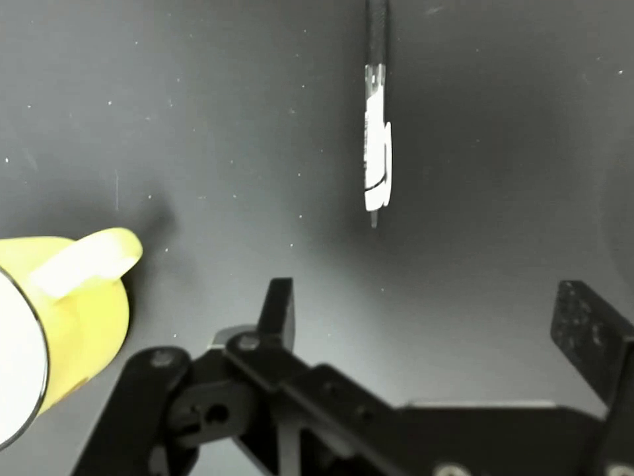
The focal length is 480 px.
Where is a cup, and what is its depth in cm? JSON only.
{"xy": [20, 299], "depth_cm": 19.6}
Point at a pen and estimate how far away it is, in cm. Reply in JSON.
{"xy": [376, 127], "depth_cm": 26.5}
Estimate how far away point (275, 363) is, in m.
0.11
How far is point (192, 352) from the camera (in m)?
0.28
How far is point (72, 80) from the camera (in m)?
0.27
